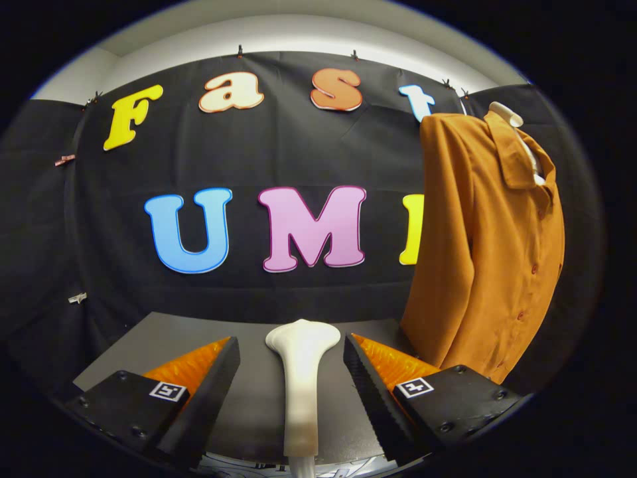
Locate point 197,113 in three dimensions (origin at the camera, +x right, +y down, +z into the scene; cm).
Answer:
(-40.9, -52.6, 56.2)

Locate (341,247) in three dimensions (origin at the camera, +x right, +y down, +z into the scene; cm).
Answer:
(8.1, 3.3, 76.3)

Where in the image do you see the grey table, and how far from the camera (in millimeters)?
[174, 338], 293 millimeters

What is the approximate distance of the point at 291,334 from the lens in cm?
27.0

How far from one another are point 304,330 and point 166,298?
0.694m

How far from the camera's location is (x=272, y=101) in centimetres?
61.9

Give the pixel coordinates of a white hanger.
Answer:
(509, 114)

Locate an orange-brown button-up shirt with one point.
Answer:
[486,246]

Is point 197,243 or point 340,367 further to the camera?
point 197,243

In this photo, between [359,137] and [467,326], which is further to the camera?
[359,137]

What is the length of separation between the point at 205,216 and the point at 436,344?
2.403ft

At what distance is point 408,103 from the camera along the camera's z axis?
28.25 inches

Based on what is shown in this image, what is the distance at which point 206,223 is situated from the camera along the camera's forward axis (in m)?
0.660

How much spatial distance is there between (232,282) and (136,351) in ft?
1.605

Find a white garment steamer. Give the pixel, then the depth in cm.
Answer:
(301,384), 20.3 cm

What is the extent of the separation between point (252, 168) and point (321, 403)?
721 millimetres

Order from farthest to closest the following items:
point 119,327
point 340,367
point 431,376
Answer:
point 119,327, point 340,367, point 431,376

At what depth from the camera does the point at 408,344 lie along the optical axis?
0.302 m

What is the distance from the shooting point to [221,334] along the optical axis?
1.073 feet

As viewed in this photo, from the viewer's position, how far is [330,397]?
8.20 inches

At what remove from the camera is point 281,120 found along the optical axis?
64.4 centimetres
